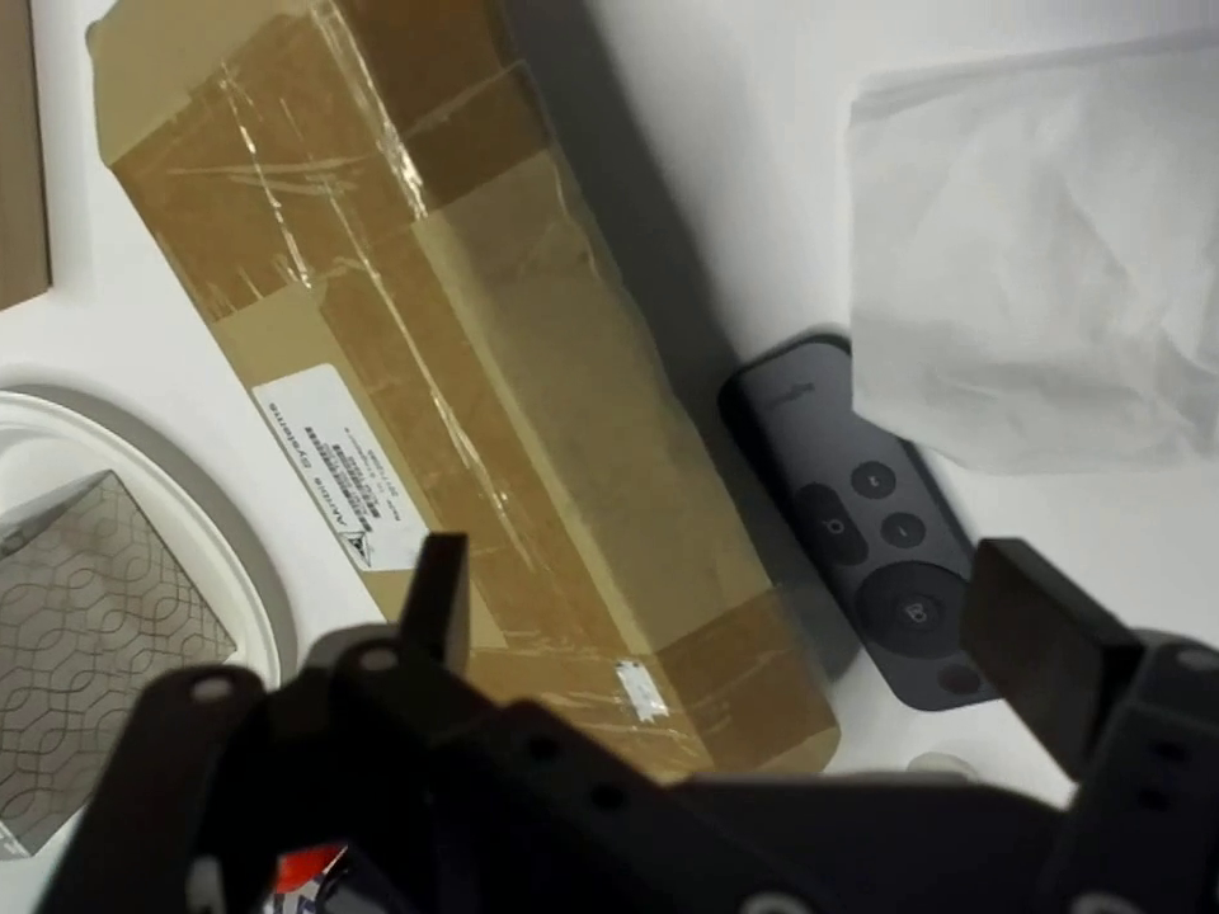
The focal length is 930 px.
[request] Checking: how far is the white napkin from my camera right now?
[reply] Looks like 24.0 centimetres.
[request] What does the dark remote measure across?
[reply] It's about 4.8 centimetres across.
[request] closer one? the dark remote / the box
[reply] Closer: the box
